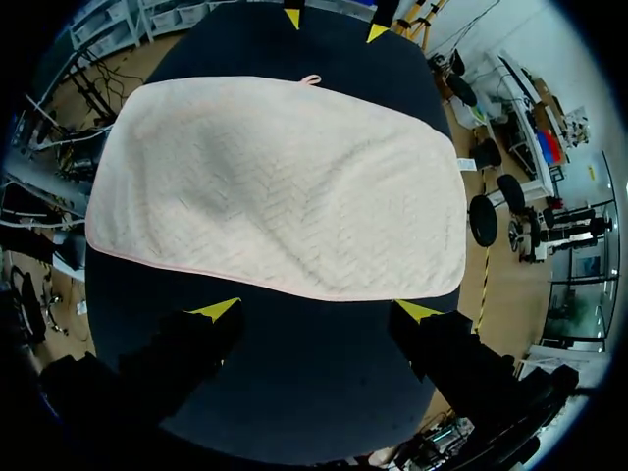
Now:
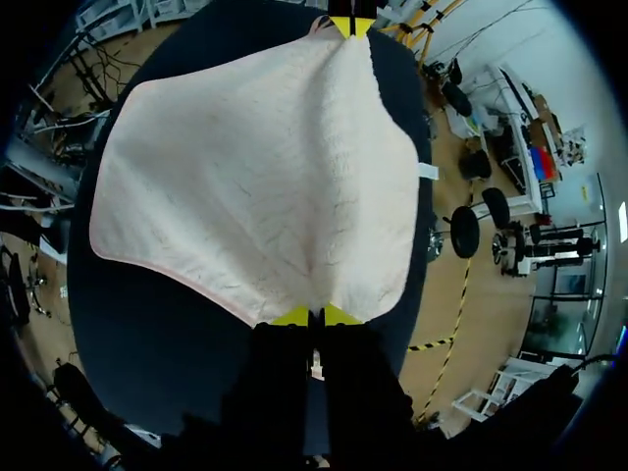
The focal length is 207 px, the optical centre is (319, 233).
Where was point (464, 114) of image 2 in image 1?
[470, 104]
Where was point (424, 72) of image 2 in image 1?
[428, 66]
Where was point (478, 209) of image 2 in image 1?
[493, 197]
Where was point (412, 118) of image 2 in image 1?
[432, 110]
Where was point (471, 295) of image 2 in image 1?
[492, 284]
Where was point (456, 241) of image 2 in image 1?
[476, 231]
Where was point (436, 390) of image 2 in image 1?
hidden
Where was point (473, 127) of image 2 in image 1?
[479, 116]
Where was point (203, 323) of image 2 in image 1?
[249, 329]
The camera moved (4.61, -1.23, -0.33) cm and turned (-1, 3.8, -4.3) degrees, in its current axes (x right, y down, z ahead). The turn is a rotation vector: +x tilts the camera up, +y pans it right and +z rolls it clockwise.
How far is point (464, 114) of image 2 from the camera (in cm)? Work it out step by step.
Same point in image 1: (470, 104)
Lens distortion: too large to triangulate
Depth: about 93.6 cm
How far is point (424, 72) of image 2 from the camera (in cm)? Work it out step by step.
Same point in image 1: (428, 66)
Lens distortion: too large to triangulate
Depth: about 136.0 cm
